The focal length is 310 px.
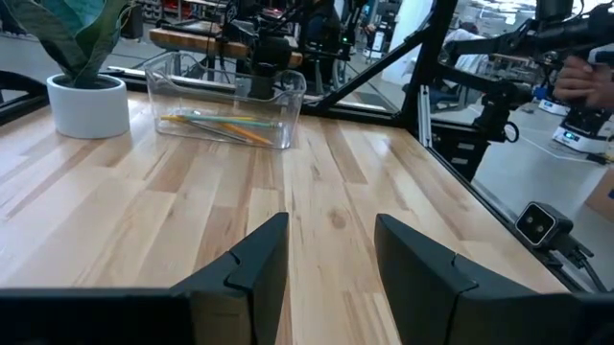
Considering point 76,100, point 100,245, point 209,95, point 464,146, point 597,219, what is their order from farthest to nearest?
point 597,219, point 464,146, point 209,95, point 76,100, point 100,245

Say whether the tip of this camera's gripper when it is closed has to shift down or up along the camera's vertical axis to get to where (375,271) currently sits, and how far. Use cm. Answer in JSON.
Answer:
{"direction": "down", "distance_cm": 8.0}

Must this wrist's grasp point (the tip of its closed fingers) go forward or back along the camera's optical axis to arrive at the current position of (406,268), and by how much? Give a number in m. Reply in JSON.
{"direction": "back", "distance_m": 0.030}

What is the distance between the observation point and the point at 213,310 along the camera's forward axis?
3.9 cm

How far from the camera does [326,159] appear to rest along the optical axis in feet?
1.757

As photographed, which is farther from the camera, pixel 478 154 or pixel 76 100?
pixel 478 154

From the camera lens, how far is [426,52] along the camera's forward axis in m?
0.695

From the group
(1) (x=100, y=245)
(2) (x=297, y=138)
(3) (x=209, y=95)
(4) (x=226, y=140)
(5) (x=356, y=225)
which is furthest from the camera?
(3) (x=209, y=95)

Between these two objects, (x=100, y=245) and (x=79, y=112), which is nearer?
(x=100, y=245)

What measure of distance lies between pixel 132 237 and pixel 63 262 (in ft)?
0.182

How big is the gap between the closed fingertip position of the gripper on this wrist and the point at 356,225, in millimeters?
280

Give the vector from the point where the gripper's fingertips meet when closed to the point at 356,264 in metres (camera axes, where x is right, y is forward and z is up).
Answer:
(0.039, 0.213, -0.075)

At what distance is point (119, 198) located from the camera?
13.68 inches

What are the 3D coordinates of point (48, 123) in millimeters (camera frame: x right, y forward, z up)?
(-402, 474, 80)

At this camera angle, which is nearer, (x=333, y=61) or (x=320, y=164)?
(x=320, y=164)

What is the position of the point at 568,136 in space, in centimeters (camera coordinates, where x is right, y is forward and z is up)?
(312.6, 370.3, 46.2)

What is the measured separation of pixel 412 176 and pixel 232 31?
25.31 inches

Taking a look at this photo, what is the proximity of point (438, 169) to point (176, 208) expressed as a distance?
0.464 m

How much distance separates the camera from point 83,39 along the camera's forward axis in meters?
0.408

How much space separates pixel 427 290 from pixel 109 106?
51.7cm

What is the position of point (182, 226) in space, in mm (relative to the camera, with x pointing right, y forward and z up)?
(-133, 327, -55)

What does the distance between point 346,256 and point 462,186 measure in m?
0.312

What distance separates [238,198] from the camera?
0.388 metres

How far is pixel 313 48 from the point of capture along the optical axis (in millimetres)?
2374

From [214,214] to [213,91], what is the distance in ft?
1.580

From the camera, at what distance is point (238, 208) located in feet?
1.215

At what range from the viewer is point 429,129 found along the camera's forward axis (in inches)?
27.77
